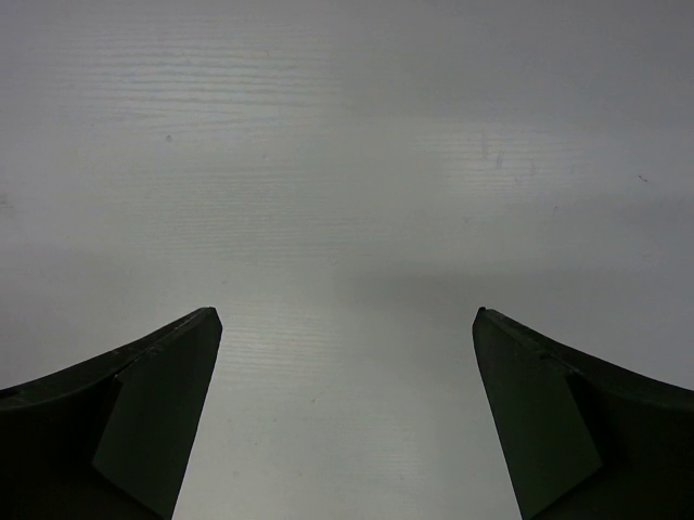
- Please identify which of the surface at (x=442, y=104) and the surface at (x=305, y=356) is nearest the camera.
= surface at (x=442, y=104)
- For this image, determine the depth of the surface at (x=262, y=101). Measure in inches.
= 10.6
- Find the distance between the surface at (x=210, y=146) and the camera. Measure in inches.
= 11.0
